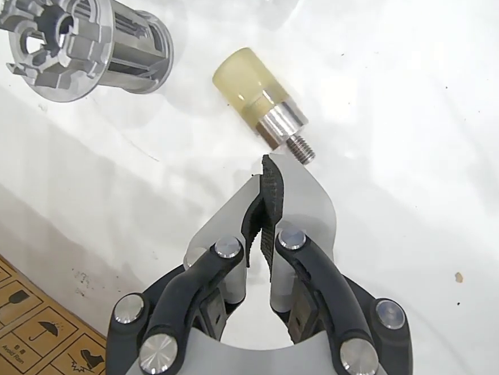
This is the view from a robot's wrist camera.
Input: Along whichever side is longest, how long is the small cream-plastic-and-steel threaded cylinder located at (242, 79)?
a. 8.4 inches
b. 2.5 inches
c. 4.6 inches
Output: b
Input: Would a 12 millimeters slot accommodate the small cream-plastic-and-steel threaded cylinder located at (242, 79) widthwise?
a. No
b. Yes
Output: a
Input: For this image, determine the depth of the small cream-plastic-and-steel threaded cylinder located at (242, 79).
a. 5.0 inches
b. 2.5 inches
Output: a
